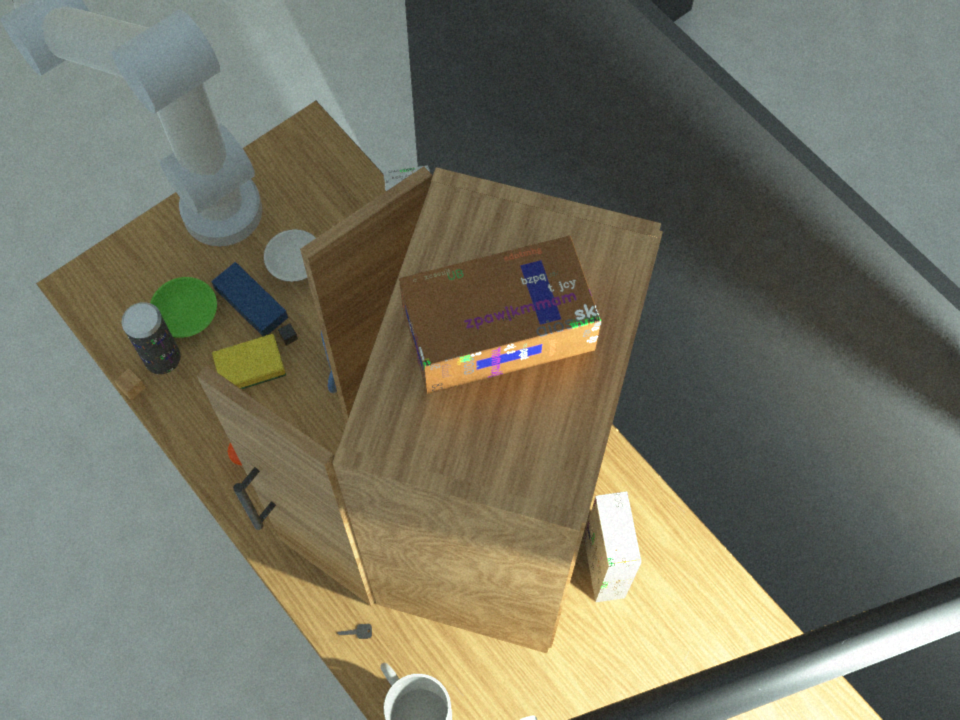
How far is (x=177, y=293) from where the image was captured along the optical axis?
1.89 meters

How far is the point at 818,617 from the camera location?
2.18m

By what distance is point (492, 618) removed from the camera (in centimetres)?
159.3

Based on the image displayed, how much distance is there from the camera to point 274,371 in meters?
1.82

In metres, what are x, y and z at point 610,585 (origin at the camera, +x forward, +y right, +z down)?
(1.640, 0.165, 0.286)

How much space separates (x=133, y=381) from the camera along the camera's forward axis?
1815mm

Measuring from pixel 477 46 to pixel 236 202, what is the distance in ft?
1.38

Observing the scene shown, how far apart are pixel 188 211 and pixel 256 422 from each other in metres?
0.78

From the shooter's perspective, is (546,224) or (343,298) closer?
(546,224)

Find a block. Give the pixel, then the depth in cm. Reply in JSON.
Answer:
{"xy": [129, 384], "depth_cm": 181.4}

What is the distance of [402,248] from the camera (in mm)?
1395

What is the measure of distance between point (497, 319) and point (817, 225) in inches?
18.32

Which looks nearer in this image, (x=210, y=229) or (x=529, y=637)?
(x=529, y=637)

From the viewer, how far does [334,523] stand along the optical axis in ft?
4.57

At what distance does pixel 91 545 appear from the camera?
8.509 feet

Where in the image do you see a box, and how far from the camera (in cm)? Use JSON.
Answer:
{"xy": [249, 299], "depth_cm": 186.8}

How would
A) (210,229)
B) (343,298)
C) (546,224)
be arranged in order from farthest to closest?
(210,229)
(343,298)
(546,224)

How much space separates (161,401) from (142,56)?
0.50 m

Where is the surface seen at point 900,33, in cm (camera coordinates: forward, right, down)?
(310.1, 100.8, -78.3)
